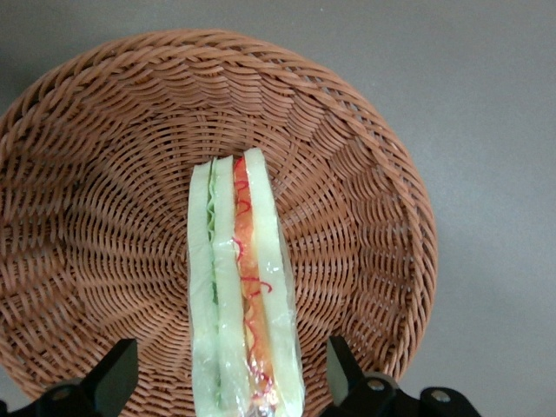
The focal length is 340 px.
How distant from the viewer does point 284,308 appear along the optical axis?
6.41 inches

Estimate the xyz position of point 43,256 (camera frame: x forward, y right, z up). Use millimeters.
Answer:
(235, -167, -31)

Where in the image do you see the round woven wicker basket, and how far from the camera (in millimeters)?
(366,200), 226 millimeters

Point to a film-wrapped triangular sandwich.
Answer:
(242, 286)

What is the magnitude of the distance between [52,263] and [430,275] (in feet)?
0.849

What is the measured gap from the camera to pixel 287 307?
164 millimetres

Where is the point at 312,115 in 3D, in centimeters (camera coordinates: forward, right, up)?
(20.0, 1.9, 5.8)

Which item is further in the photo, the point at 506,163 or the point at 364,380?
the point at 506,163

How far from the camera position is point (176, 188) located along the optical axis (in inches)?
9.16

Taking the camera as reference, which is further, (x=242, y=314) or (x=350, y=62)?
(x=350, y=62)

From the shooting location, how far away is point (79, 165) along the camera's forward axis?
228 mm

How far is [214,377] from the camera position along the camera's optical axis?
0.494ft

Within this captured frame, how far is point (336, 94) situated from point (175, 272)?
0.166m

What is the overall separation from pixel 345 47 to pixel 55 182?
0.703 ft

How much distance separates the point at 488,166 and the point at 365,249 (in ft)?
0.368

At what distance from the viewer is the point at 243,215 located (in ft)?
0.600

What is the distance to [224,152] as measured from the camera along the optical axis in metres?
0.225

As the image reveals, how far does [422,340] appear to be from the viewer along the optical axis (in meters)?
0.285

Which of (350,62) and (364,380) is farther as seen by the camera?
(350,62)
